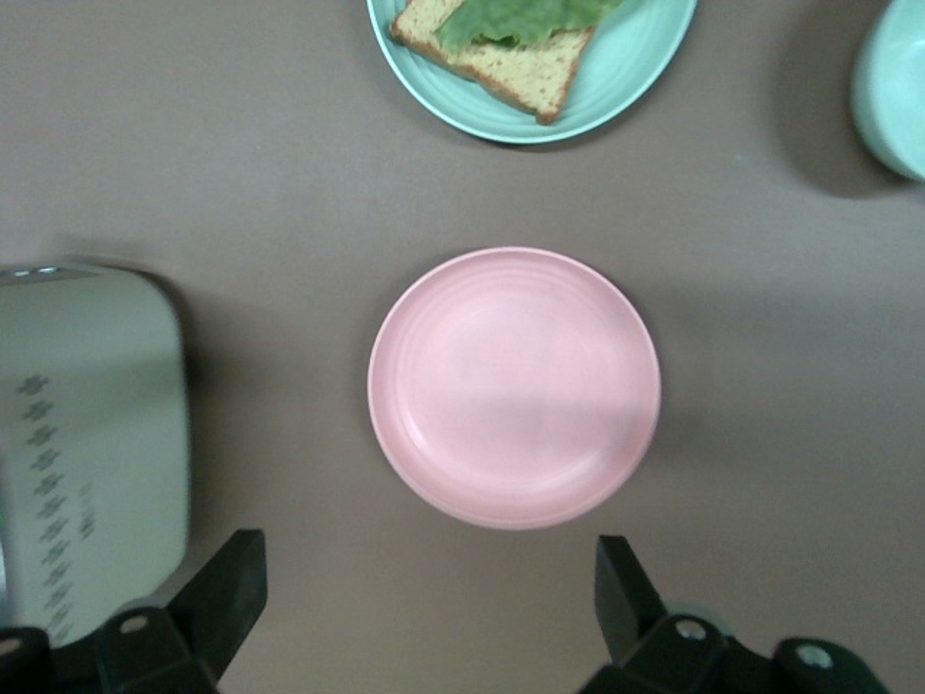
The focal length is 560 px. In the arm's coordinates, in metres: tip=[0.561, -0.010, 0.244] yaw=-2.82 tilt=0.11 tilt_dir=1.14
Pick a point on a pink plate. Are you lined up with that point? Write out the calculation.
Pink plate: at (515, 365)
Spot straight below the gripper: (479, 381)
Offset right in the image ≈ 0.026 m
Offset up in the image ≈ 0.011 m
Image right, in the arm's axes = (cos(yaw), sin(yaw)) = (cos(-2.82), sin(-2.82)) = (-0.949, -0.316)
Image up, in the arm's axes = (-sin(yaw), cos(yaw)) = (0.316, -0.949)
Move = offset right × image right + offset up × image up = 0.026 × (-0.949, -0.316) + 0.011 × (0.316, -0.949) = (-0.021, -0.019) m
Target = tip + move = (0.561, -0.010) + (-0.021, -0.019) = (0.540, -0.029) m
Length of the move = √((-0.021)² + (-0.019)²) = 0.028 m
Lined up (within 0.02 m)? 0.028 ≥ 0.02, so no
